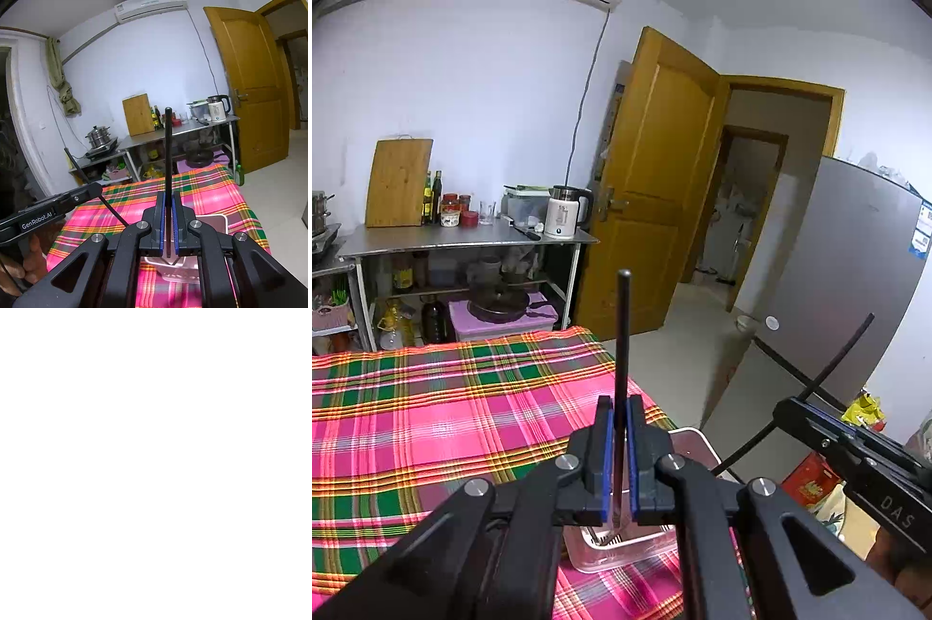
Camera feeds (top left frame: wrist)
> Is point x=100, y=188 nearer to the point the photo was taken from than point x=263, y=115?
Yes
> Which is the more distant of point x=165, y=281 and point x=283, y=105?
Point x=283, y=105
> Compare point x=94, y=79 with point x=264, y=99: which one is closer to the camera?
Point x=264, y=99
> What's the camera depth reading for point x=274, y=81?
Approximately 103.5 cm
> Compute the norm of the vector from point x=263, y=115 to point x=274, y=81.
Approximately 45.4 cm
